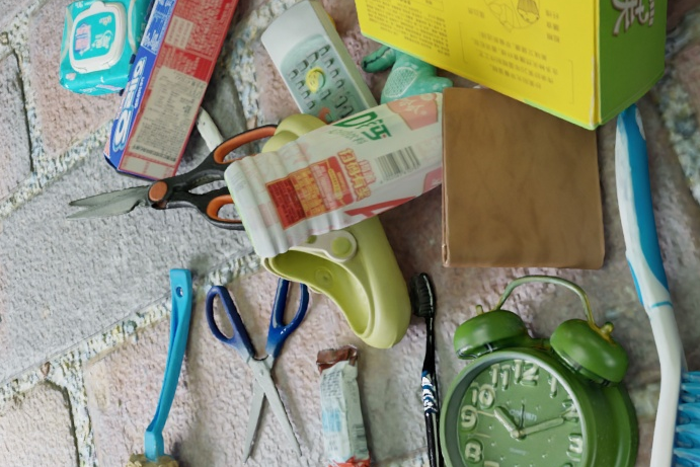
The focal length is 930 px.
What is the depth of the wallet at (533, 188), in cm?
58.3
